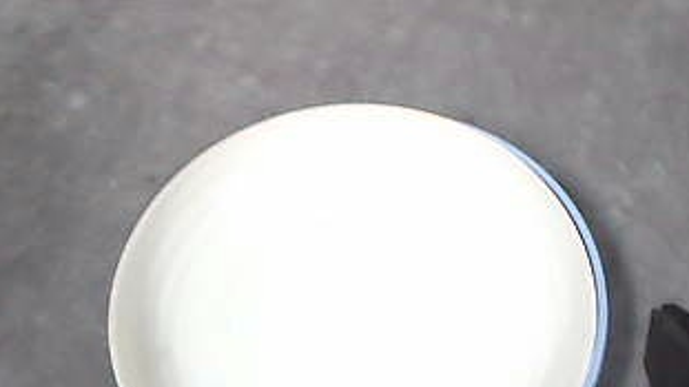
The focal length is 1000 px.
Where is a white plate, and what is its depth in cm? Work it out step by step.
Pixel: (357, 304)
Edge pixels: (109, 322), (603, 322)
Span in pixels = 603 - 109 = 494 px
True span ≈ 20.9 cm
Distance = focal length × true span / span in pixels = 1000 × 20.9 / 494 = 42.3 cm
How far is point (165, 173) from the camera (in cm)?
51.6
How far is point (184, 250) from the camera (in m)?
0.467
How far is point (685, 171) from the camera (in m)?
0.454
